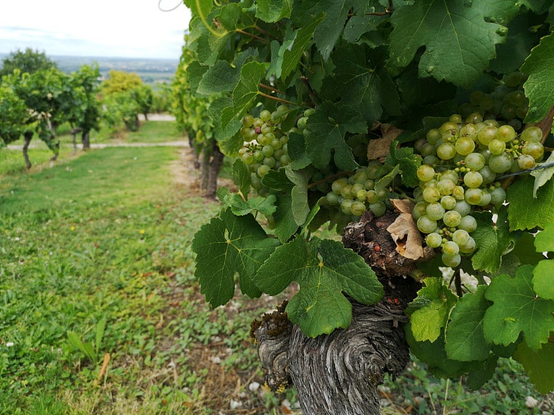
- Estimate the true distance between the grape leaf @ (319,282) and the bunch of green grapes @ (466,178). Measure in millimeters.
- Approximately 185 mm.
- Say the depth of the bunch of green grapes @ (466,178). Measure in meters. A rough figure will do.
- Maybe 0.49 m.
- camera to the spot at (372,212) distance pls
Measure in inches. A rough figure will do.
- Roughly 22 in.
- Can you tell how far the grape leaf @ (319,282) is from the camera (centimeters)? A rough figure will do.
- Roughly 55 cm.
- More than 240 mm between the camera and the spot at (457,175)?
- yes
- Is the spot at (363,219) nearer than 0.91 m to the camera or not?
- yes
